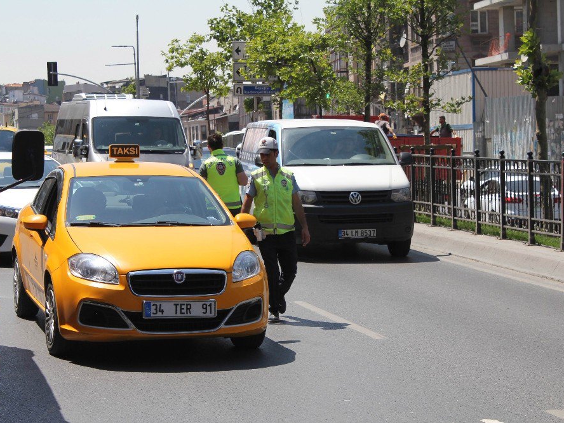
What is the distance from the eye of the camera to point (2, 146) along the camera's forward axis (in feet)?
65.9

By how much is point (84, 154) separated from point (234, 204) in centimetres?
916

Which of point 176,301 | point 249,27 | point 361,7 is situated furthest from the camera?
point 249,27

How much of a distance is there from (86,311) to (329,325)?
2771mm

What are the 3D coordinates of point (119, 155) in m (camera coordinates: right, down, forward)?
(-1.64, -0.56, 10.24)

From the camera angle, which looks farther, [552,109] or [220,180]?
[552,109]

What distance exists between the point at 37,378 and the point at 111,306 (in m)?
0.73

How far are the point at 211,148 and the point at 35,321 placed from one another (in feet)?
16.2

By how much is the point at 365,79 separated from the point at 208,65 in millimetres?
24338

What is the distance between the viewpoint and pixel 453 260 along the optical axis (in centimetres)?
1484

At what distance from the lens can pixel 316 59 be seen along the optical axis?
3494 centimetres

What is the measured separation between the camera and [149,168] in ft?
30.7

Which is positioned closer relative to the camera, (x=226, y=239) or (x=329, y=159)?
(x=226, y=239)

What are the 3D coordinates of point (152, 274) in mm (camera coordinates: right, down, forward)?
(-948, 459, 7473)

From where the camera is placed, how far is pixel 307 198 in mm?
14791

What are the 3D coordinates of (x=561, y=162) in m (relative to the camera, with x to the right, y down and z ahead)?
(3.76, -0.66, 13.72)

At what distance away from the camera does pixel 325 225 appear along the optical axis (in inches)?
580

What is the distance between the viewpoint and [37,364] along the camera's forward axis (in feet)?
25.3

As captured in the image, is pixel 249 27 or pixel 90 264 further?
pixel 249 27

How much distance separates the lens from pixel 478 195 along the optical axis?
1662cm

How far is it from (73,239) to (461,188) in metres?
10.3

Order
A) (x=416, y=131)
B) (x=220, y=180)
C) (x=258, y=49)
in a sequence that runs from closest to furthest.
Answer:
1. (x=220, y=180)
2. (x=258, y=49)
3. (x=416, y=131)

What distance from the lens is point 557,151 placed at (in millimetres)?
38883
